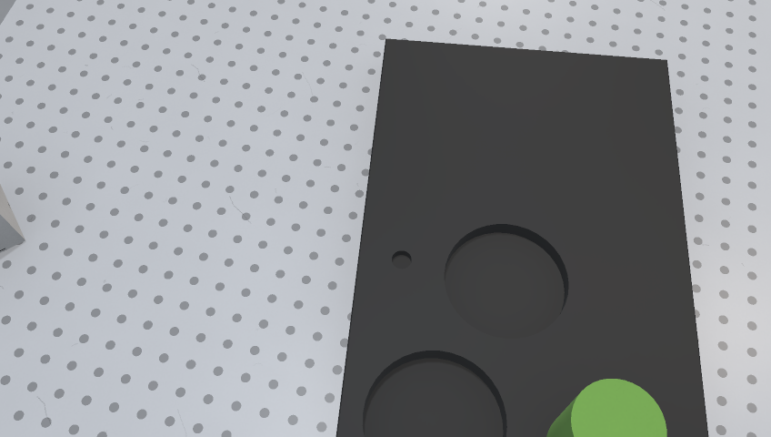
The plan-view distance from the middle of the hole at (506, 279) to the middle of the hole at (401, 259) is 1.5 inches.
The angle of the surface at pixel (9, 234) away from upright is 0°.
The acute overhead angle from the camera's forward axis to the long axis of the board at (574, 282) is 5°.
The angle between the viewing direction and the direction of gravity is 28°.
